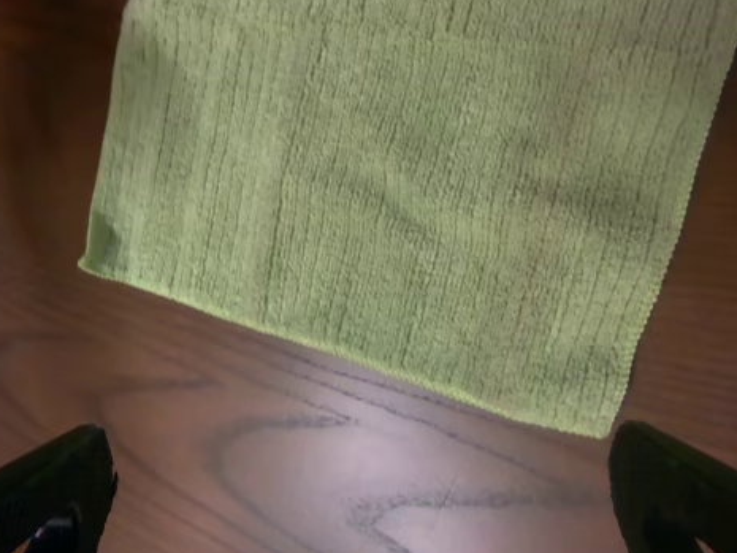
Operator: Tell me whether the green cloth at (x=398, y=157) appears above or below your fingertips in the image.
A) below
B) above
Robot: B
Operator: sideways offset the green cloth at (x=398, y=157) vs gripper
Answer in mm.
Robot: right 20 mm
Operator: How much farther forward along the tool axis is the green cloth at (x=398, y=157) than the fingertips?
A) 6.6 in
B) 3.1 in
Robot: A
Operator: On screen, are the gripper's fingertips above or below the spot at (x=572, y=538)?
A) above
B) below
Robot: A
